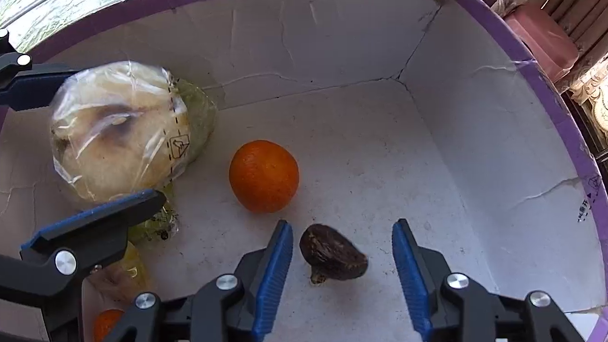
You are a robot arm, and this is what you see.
From the lens, the orange is about 0.161 meters away.
From the image, the width of the orange is estimated at 0.045 meters.
From where the picture was taken, the box is about 0.147 meters away.
As far as I can tell, the wrapped fruit is 0.080 meters from the camera.
